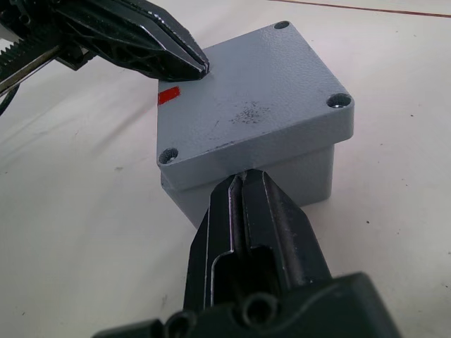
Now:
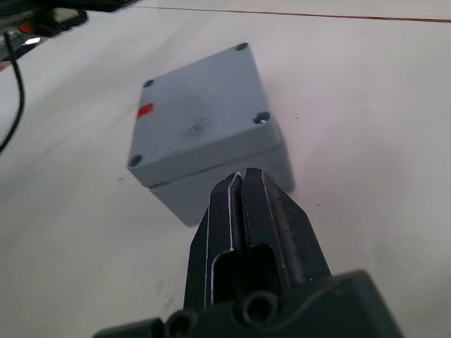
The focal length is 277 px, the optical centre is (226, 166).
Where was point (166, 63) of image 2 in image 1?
hidden
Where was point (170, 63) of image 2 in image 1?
hidden
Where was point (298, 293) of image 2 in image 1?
on the gripper
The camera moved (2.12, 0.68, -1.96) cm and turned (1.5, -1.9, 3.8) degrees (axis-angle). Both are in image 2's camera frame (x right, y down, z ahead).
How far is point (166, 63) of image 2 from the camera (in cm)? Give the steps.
Match in image 1: hidden, so can't triangulate
Estimated depth ≈ 29.5 cm
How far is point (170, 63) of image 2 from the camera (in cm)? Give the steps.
Match in image 1: hidden, so can't triangulate
Estimated depth ≈ 29.3 cm
